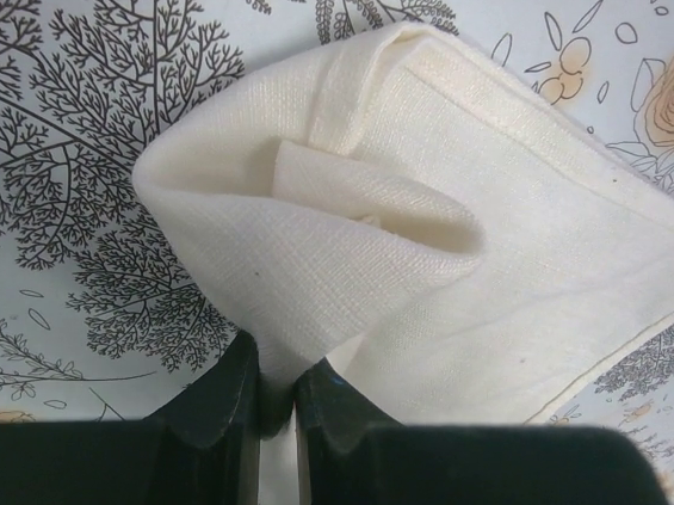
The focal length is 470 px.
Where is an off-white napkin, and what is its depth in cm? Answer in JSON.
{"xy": [378, 202], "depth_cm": 13.5}
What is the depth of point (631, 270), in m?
0.182
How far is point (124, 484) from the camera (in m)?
0.032
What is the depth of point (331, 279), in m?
0.117
